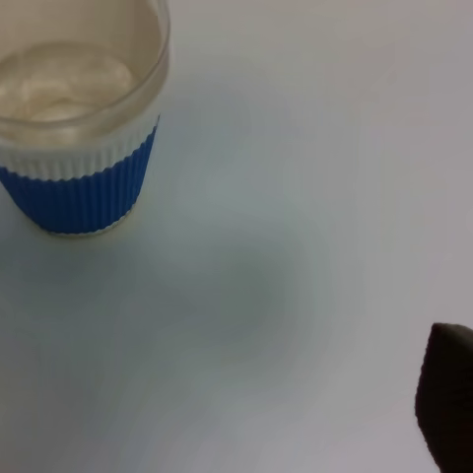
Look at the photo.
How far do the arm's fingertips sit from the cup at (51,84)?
~14.9cm
